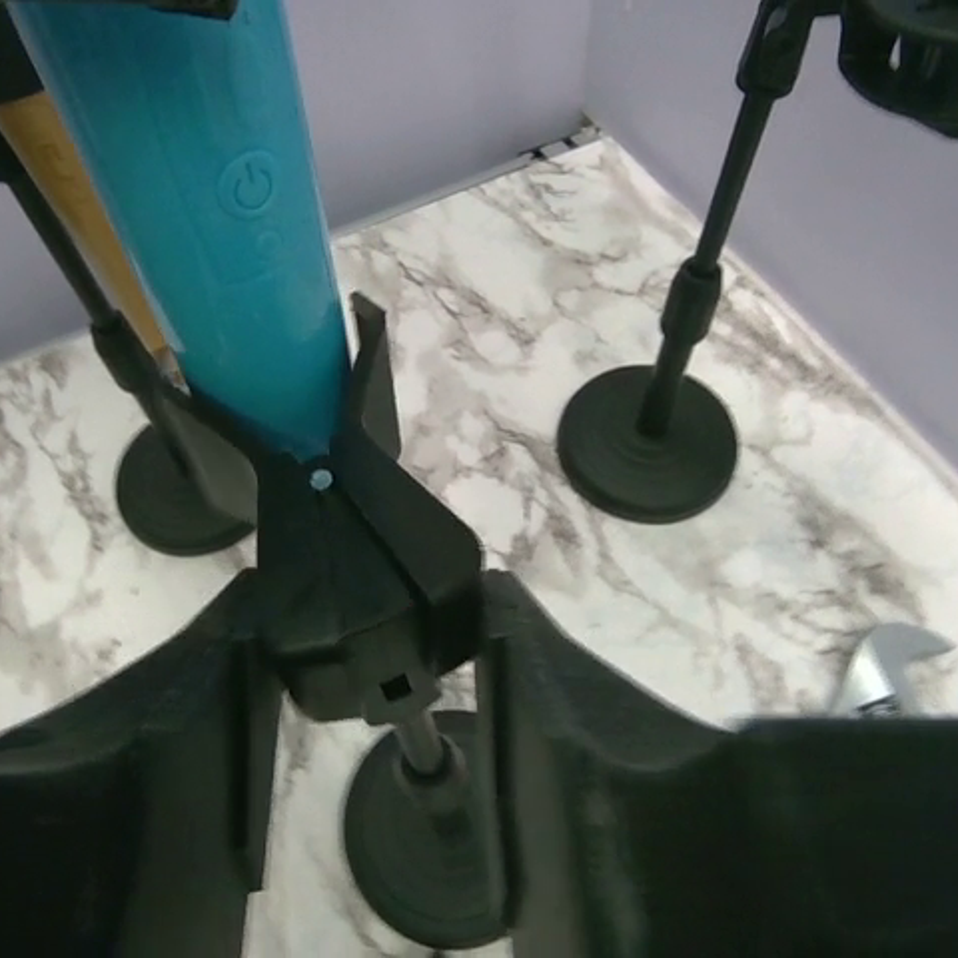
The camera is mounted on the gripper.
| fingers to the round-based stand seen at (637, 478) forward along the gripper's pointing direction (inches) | 8.6 |
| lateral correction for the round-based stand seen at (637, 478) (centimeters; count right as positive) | 14.0 |
